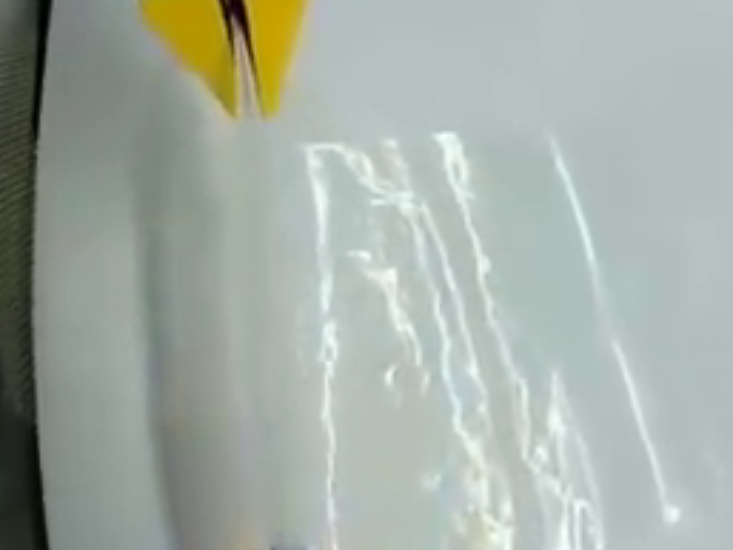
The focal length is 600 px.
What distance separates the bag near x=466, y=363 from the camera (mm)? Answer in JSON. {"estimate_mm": 206}
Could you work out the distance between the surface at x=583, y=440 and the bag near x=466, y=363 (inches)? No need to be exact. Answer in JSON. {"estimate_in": 2}
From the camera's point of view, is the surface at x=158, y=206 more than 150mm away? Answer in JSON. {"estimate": true}
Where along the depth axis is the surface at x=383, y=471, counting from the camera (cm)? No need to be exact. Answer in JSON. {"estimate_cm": 18}
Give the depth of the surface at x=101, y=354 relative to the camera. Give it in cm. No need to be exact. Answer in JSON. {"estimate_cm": 18}
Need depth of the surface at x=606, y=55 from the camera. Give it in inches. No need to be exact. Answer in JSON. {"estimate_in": 12}
